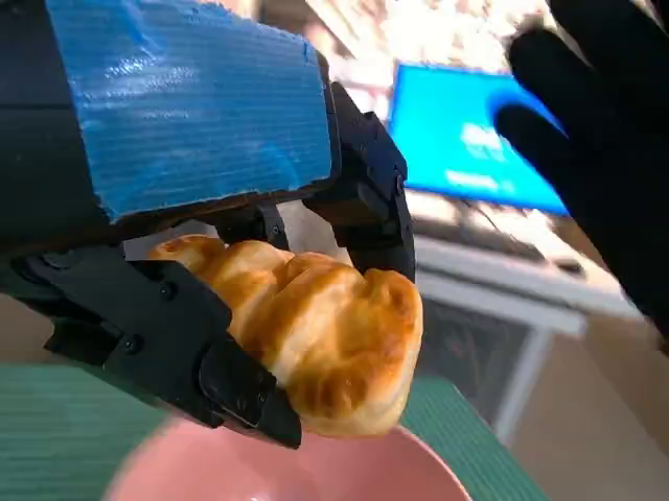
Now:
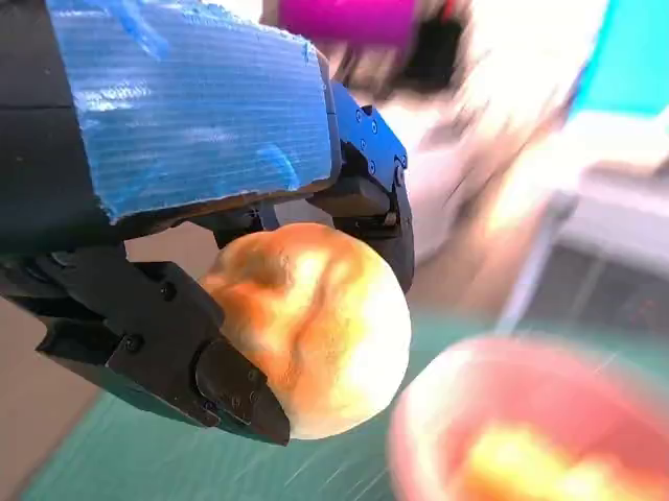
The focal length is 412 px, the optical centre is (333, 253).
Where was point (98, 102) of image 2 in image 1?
on the gripper
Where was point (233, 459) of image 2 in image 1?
out of view
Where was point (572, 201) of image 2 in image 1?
hidden
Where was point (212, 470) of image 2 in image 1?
out of view
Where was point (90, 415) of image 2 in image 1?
out of view
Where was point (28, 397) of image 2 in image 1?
out of view
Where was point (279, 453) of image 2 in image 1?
out of view
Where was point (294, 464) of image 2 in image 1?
out of view
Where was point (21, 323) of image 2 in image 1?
out of view
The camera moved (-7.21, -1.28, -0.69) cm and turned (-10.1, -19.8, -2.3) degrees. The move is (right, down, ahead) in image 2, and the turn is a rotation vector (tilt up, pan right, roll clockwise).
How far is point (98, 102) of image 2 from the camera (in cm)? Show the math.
Same point in image 1: it moves with the camera, so can't triangulate
Depth by eye: about 5.4 cm
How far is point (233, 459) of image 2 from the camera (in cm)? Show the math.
Same point in image 1: out of view, so can't triangulate
Depth by eye: about 29.2 cm
